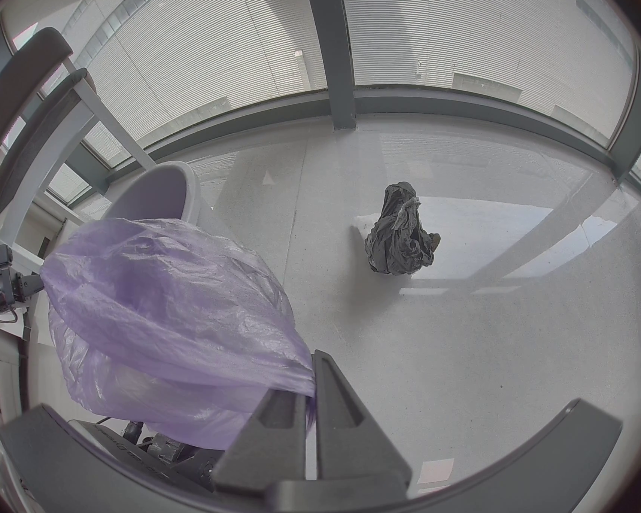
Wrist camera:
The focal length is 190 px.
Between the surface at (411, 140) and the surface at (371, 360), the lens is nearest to the surface at (371, 360).
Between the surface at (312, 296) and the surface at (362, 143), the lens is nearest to the surface at (312, 296).
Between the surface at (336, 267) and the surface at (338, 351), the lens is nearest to the surface at (338, 351).
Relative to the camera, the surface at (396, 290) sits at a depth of 29.8 cm.
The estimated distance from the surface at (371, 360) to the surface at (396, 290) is 11.5 cm.
